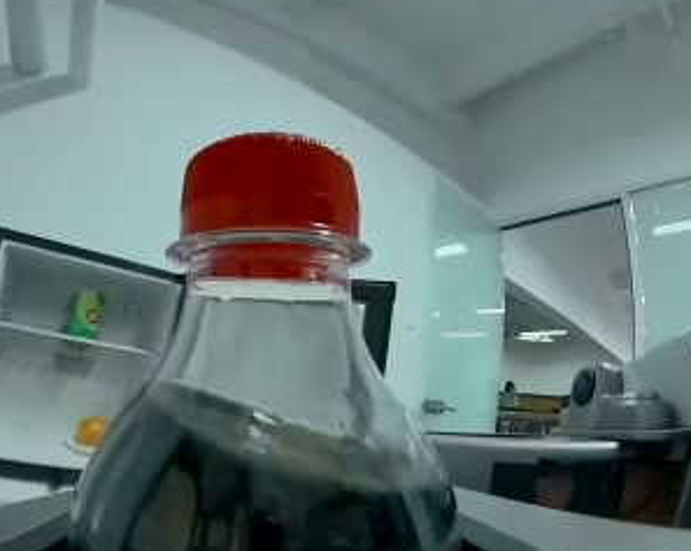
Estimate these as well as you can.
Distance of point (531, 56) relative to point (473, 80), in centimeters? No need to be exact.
approximately 34 centimeters

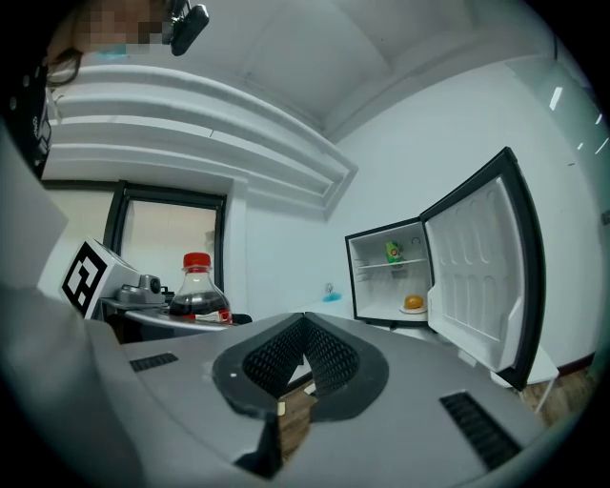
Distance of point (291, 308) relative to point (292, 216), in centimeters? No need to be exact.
approximately 70 centimeters

